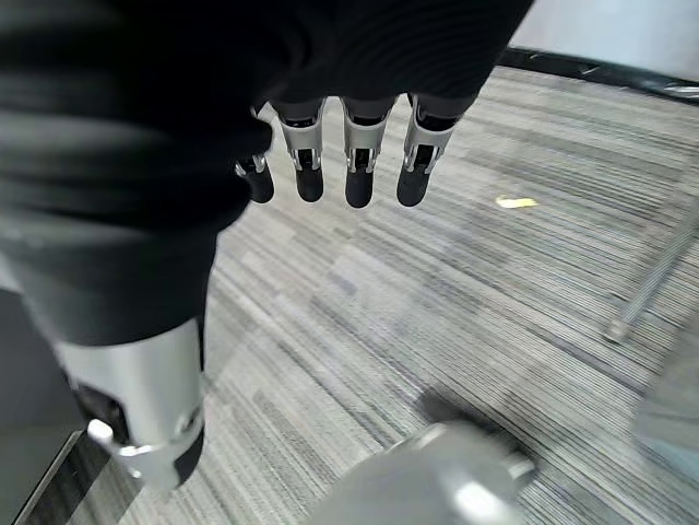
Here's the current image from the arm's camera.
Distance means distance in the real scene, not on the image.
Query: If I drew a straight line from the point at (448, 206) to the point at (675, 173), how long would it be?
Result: 14in
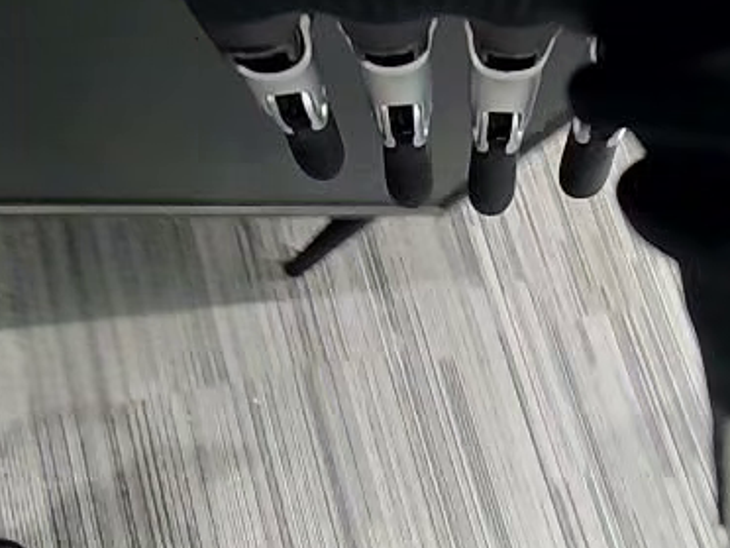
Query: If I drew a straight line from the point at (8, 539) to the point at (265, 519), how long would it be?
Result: 8in
